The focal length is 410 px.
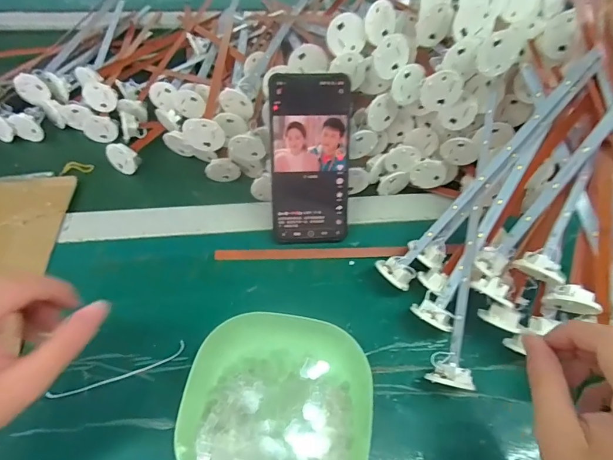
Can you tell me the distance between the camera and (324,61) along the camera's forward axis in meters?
0.403

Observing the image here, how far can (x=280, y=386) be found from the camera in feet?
1.129

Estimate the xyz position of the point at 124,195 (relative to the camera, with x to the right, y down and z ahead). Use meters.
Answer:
(-0.209, -0.039, 0.468)

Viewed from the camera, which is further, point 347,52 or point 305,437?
point 347,52

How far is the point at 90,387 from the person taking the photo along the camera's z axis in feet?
1.102

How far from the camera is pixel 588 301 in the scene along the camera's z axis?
308 millimetres

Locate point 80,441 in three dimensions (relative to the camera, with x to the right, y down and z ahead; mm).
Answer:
(-175, 164, 316)

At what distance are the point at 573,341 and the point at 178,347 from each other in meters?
0.298

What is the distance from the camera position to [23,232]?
412mm

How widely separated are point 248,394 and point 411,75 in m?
0.327

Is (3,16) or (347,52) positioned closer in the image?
(347,52)

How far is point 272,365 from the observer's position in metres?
0.355

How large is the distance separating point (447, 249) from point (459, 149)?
0.389ft

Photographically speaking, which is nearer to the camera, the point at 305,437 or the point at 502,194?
the point at 305,437

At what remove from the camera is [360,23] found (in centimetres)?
38.5

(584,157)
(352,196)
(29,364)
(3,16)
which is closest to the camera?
(29,364)

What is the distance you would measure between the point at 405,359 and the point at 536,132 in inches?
8.95

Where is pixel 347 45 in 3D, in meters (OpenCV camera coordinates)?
(0.039, -0.175, 0.387)

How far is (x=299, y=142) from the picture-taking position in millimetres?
394

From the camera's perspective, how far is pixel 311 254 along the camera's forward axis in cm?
42.2

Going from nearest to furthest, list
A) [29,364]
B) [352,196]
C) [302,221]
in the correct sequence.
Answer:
[29,364]
[302,221]
[352,196]

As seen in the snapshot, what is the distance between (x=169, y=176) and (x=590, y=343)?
1.430ft

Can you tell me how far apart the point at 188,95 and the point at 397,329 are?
1.170 feet
